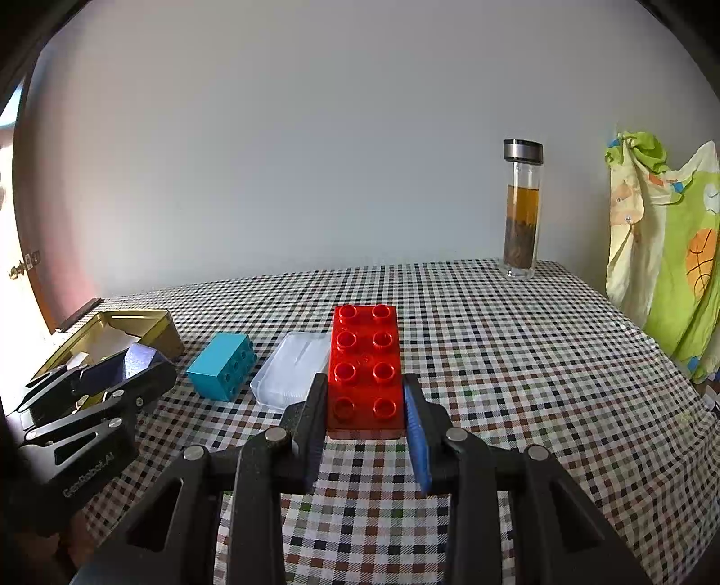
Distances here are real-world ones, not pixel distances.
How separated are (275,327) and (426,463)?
0.897ft

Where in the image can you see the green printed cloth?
(666, 252)

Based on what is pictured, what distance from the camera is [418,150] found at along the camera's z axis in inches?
14.54

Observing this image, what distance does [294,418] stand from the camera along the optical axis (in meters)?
0.088

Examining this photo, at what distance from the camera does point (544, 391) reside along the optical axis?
0.617 ft

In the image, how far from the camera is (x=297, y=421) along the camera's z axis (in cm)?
8.5

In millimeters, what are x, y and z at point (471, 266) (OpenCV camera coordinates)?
(181, -72, 432)

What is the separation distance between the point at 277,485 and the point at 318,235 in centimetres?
42.1

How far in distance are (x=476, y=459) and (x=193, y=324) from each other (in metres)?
0.382

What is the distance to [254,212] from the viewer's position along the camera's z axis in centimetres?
42.5

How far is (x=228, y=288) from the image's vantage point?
0.433 metres

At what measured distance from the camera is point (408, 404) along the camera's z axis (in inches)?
3.89

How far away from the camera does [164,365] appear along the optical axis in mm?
130

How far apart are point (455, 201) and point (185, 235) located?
1.634ft

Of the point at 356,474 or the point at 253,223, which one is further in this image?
the point at 253,223

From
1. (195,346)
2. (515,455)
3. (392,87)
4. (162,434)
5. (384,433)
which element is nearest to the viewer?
(515,455)

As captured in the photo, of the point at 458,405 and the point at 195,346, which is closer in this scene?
the point at 458,405

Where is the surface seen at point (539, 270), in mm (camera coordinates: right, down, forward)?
(308, -69, 406)
